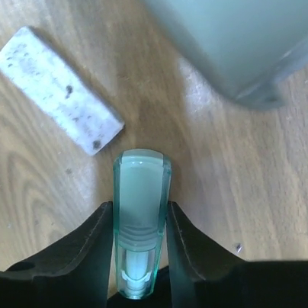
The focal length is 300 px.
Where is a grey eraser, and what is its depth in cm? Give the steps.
Pixel: (58, 88)
Edges: (7, 42), (110, 140)
Size in the image = √((110 − 7)² + (140 − 42)²) = 142 px
Actual size ≈ 5.4 cm
Distance = focal length × actual size / size in the image = 300 × 5.4 / 142 = 11.4 cm
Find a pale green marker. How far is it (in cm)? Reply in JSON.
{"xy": [141, 190], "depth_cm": 13.1}
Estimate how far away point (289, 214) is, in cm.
15.7
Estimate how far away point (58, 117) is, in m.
0.12
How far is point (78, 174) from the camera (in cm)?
14.7
